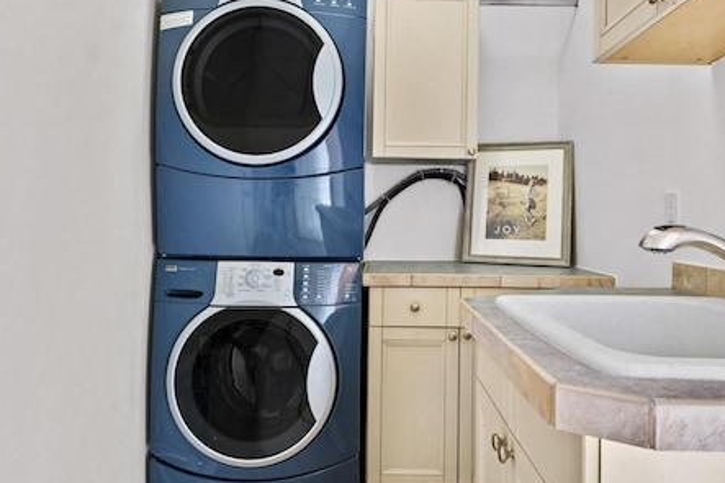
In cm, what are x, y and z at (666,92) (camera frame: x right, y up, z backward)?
(88, 43, -171)

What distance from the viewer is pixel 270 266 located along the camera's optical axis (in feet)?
6.36

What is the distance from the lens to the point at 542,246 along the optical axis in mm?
2489

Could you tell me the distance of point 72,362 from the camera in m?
1.52

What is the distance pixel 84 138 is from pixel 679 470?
1.48 metres

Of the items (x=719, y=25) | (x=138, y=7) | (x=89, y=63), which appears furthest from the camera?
(x=138, y=7)

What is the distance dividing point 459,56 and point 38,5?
5.01 feet

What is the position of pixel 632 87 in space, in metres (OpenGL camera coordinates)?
(0.88, 0.50, -1.92)

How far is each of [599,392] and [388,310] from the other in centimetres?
151

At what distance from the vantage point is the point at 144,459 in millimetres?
1959

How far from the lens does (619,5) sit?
133 cm

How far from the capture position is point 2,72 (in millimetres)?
1230

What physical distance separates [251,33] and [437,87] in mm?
799

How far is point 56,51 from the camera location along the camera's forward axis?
1.41 metres

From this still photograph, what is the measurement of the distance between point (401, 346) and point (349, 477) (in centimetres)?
47

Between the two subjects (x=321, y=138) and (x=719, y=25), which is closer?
(x=719, y=25)

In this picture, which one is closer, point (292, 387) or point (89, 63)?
point (89, 63)

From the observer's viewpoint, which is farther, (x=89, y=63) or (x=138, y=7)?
(x=138, y=7)

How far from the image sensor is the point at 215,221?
195cm

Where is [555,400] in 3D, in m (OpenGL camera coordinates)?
(0.21, -0.18, -0.67)

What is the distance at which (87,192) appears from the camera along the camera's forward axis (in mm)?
1569

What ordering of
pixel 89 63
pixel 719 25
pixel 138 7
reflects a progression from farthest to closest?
pixel 138 7 → pixel 89 63 → pixel 719 25

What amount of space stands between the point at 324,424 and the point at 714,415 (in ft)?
4.85
